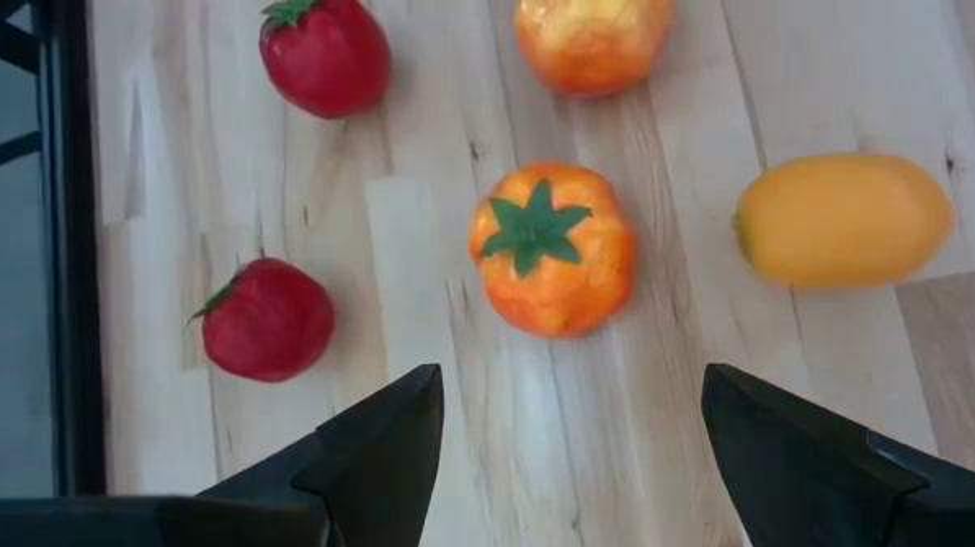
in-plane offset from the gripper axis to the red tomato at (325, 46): 115 millimetres to the left / 86 millimetres up
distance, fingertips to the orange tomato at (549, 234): 126 millimetres
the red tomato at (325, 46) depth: 276 millimetres
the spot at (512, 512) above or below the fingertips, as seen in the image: below
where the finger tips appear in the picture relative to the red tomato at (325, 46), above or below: below
